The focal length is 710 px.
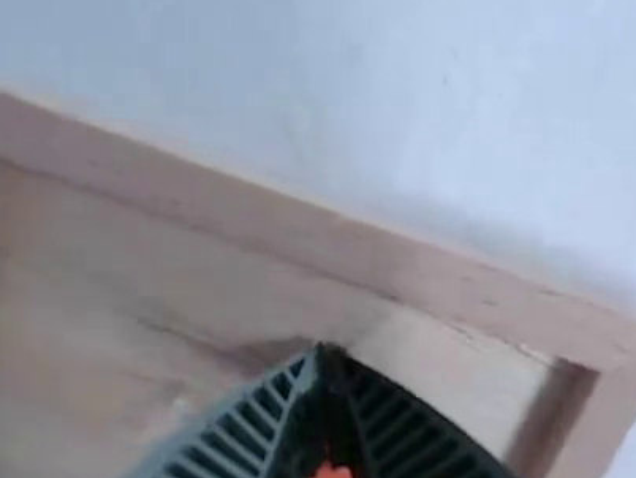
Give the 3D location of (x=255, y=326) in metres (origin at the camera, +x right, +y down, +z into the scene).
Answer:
(-0.010, 0.015, 0.120)

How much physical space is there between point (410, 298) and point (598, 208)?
0.111ft

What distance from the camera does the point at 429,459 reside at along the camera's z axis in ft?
0.316

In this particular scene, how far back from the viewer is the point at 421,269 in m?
0.117

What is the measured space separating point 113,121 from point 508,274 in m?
0.067

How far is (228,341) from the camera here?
0.121m

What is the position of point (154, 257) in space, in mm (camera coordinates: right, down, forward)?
(-26, 3, 118)

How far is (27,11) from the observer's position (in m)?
0.109

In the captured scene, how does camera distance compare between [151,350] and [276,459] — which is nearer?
[276,459]

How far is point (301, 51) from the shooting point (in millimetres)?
109

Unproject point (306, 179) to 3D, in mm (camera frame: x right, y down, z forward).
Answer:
(-2, -9, 114)

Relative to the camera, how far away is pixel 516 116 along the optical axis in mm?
110

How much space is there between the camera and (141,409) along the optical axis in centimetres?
12.6

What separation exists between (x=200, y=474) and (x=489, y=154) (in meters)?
0.063

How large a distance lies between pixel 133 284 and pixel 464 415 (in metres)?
0.060

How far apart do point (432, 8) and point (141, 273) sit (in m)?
0.062

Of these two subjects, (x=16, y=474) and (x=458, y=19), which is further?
(x=16, y=474)

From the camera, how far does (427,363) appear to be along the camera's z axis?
0.121 metres

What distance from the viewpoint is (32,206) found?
117 millimetres

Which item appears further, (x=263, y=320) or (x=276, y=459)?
(x=263, y=320)

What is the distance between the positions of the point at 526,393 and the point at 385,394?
2.9cm
